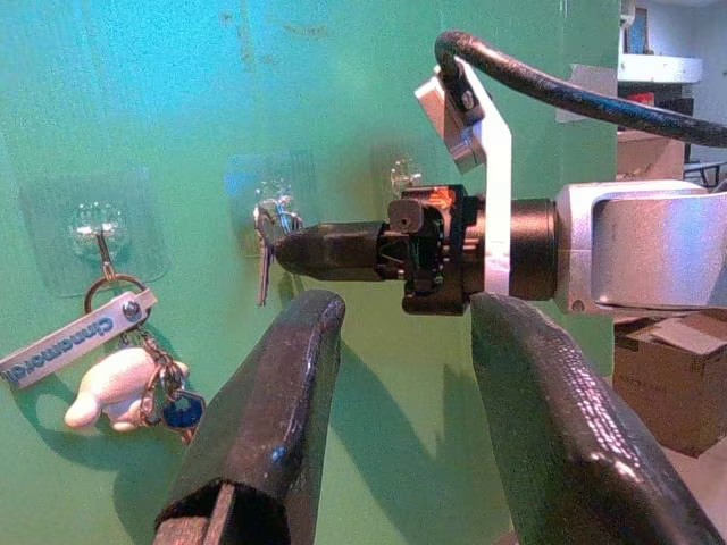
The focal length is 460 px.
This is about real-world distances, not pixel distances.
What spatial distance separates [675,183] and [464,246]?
0.279 feet

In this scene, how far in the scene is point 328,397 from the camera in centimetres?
8.5

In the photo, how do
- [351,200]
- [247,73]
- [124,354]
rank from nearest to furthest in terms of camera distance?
[124,354] < [247,73] < [351,200]

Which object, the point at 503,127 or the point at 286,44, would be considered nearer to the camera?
the point at 503,127

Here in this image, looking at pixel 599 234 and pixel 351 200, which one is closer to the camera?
pixel 599 234

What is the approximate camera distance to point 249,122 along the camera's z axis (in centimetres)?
25.0

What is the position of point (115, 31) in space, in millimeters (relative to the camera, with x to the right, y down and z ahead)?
(-117, -113, 214)

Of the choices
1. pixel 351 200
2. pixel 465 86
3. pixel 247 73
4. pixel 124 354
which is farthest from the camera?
pixel 351 200

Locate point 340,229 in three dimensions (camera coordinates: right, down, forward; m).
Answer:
(-0.012, -0.020, 0.219)

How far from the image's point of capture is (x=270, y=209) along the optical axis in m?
0.260

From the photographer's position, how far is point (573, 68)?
1.241ft

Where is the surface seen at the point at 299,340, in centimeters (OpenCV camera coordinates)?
(-1.1, 1.1, 7.6)

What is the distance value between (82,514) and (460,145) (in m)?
0.255

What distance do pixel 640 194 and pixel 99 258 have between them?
0.782 ft

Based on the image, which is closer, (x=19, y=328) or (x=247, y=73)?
(x=19, y=328)

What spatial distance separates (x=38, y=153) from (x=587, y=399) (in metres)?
0.236

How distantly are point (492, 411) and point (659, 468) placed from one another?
0.125 ft

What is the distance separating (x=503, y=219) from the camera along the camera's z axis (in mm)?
189

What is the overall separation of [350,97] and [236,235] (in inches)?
4.29

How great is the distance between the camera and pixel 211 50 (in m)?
0.236

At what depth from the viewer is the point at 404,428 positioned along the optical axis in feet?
1.080

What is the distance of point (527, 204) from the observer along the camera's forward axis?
203 mm

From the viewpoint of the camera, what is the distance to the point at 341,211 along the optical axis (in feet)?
0.930
